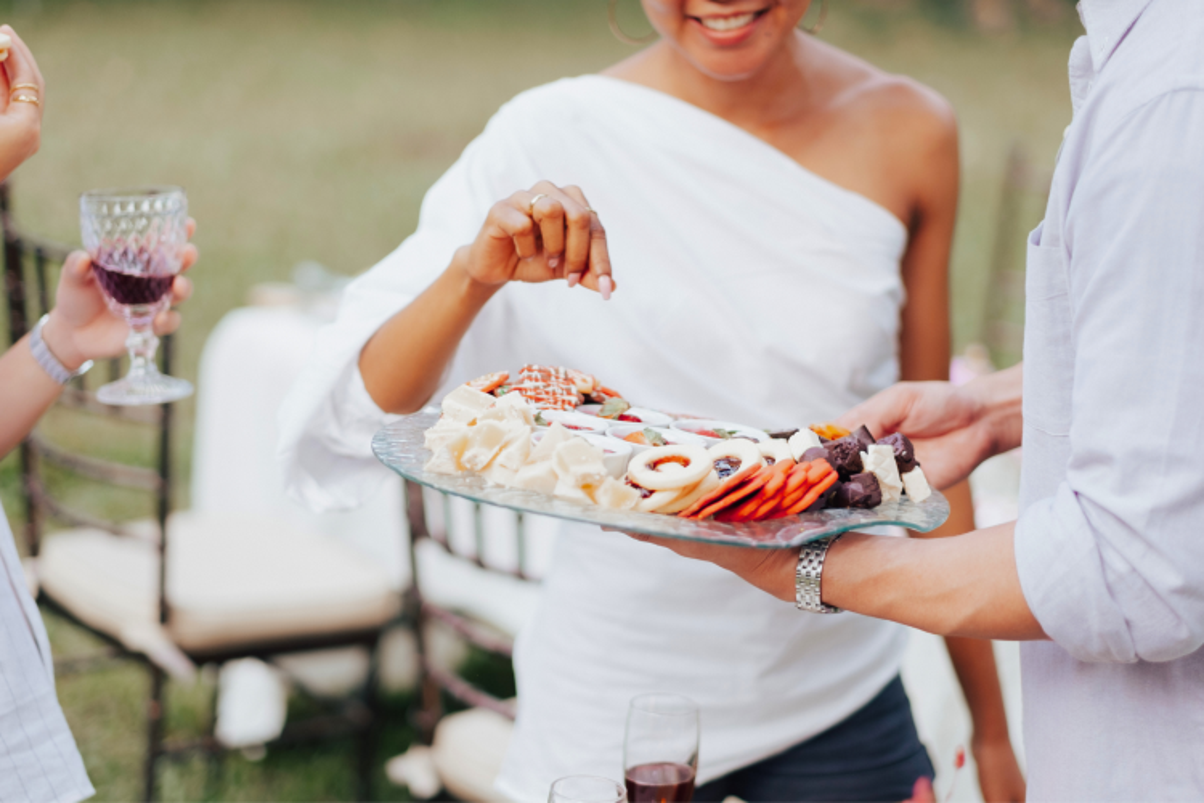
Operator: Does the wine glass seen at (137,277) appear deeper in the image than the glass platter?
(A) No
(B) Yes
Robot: B
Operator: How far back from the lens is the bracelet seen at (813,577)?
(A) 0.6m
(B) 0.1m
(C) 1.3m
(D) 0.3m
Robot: C
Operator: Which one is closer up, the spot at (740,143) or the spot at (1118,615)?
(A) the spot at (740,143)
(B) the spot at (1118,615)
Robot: B
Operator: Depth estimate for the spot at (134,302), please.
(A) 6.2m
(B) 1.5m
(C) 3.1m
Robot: B
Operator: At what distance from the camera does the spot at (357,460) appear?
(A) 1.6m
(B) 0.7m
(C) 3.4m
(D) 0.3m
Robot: A
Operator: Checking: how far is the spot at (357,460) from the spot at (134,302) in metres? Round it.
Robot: 0.2m
